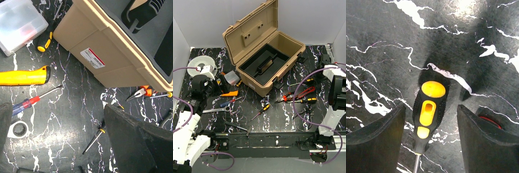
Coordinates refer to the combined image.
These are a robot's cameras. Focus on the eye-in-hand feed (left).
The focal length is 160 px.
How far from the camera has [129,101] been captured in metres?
0.474

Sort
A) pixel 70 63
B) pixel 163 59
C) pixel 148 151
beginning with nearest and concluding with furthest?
pixel 148 151
pixel 163 59
pixel 70 63

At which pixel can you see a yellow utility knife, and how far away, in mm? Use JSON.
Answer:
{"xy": [18, 76], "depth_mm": 297}

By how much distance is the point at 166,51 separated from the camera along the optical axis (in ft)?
1.091

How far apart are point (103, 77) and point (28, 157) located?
0.247 metres

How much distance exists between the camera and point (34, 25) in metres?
0.304

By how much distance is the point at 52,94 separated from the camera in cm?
35.2

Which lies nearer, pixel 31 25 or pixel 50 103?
pixel 31 25

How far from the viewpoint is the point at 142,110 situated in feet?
1.630

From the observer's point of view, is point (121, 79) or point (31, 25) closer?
point (31, 25)

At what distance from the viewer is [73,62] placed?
39.0 centimetres

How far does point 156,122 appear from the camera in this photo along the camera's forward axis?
525 mm

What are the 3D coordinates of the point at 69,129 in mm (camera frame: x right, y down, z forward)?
(-39, 103, 367)

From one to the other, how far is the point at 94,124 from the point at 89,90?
87 mm

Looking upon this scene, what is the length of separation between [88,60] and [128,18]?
112 millimetres

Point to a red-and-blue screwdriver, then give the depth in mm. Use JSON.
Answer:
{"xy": [26, 104], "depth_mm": 304}

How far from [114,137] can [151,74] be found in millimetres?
172

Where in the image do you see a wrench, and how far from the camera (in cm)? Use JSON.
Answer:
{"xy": [18, 129], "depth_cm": 30.4}

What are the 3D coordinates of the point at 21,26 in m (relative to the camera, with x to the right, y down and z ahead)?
(-0.128, -0.118, 0.291)

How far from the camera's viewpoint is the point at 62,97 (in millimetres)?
366
